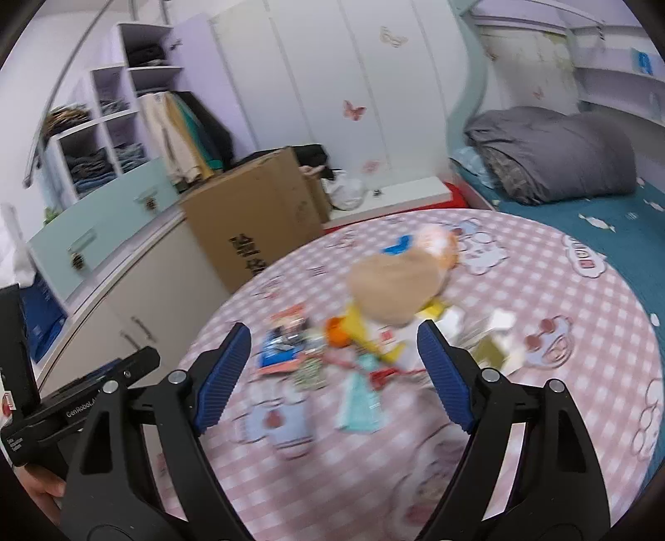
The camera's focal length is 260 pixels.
The distance from the camera to the point at [303, 75] is 117.7 cm.
In this image, the depth of the point at [360, 296] is roughly 19.6 cm.
The photo places the point at [180, 354] at a depth of 79.6 cm.
